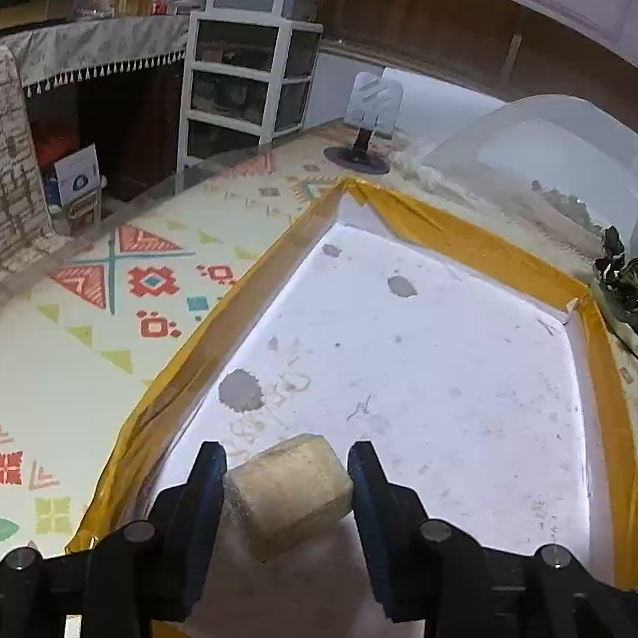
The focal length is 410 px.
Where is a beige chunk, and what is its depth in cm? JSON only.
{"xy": [292, 505], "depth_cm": 10.7}
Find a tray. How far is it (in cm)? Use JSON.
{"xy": [604, 362], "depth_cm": 22.4}
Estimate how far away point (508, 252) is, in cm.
29.1
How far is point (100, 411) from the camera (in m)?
0.178
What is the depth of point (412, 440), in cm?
19.4
